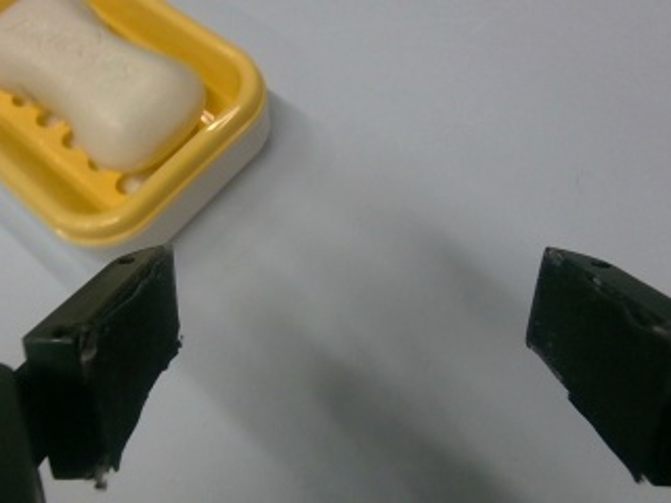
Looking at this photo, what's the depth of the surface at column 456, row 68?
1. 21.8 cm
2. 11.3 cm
1.

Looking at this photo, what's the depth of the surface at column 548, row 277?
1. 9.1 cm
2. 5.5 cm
1.

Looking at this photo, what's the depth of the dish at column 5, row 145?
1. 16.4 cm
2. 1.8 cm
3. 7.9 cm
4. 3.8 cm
1.

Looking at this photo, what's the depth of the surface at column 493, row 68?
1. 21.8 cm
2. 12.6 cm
1.

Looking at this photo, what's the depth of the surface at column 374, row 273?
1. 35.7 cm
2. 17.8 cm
2.

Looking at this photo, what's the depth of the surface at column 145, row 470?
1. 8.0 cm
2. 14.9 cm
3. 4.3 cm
2.

